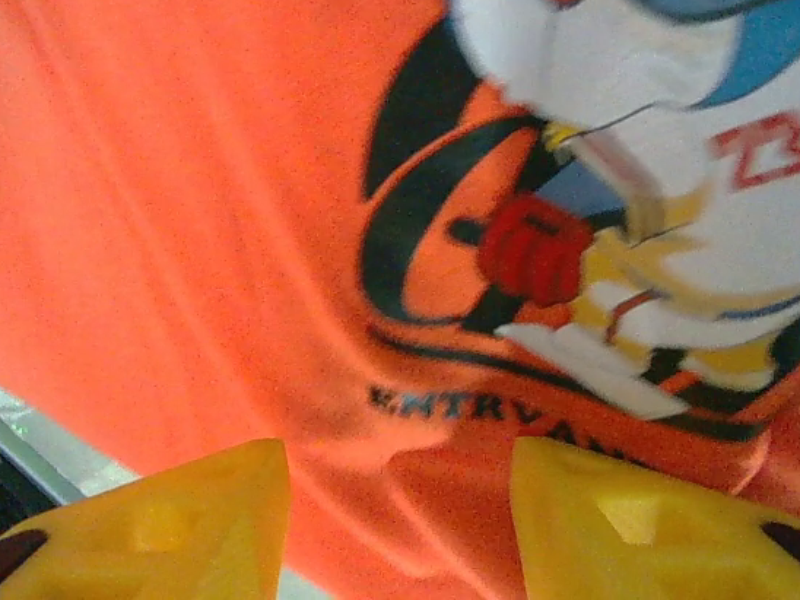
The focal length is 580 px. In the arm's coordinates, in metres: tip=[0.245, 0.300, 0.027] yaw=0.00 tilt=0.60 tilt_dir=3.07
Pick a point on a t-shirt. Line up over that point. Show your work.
T-shirt: pixel (400, 187)
Going straight down, the gripper lands at: (421, 442)
Gap right in the image ≈ -0.006 m
Gap up in the image ≈ 0.043 m
Image right, in the arm's axes = (cos(yaw), sin(yaw)) = (cos(0.00), sin(0.00)) = (1.000, 0.000)
Image up, in the arm's axes = (-sin(yaw), cos(yaw)) = (0.000, 1.000)
Move = gap right × image right + gap up × image up = -0.006 × (1.000, 0.000) + 0.043 × (0.000, 1.000) = (-0.006, 0.043) m
Goal = tip + move = (0.245, 0.300) + (-0.006, 0.043) = (0.239, 0.343) m
Distance to move = √((-0.006)² + 0.043²) = 0.043 m
Lined up to begin with (within 0.02 m)? 0.043 ≥ 0.02, so no
